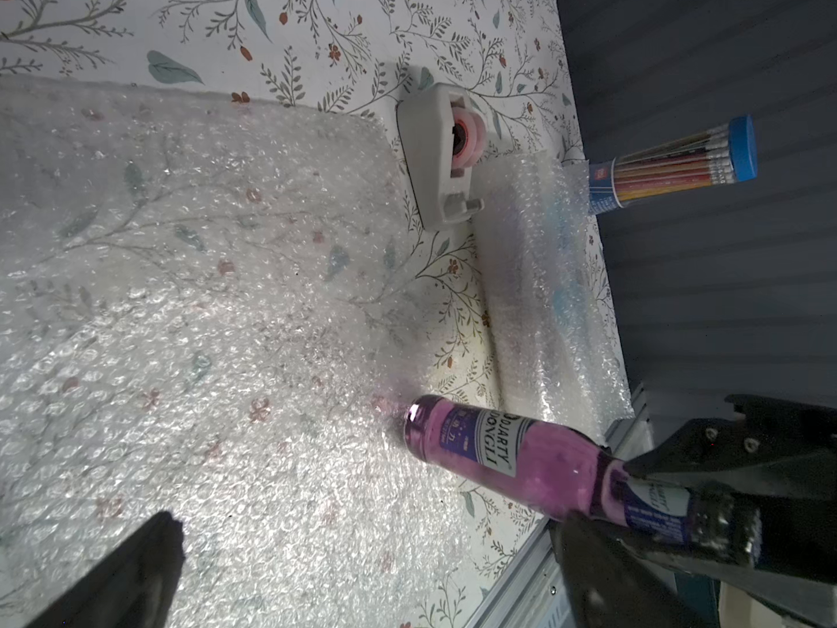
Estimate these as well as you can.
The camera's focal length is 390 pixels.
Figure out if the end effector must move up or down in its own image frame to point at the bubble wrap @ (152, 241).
Up.
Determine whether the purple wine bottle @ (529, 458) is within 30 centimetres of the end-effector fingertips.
Yes.
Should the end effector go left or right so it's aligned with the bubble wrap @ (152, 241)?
Left.
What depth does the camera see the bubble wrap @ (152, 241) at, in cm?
Approx. 23.0 centimetres.
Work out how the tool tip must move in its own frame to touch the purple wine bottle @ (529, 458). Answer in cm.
9.9 centimetres to the right, 9.4 centimetres down and 11.1 centimetres forward.
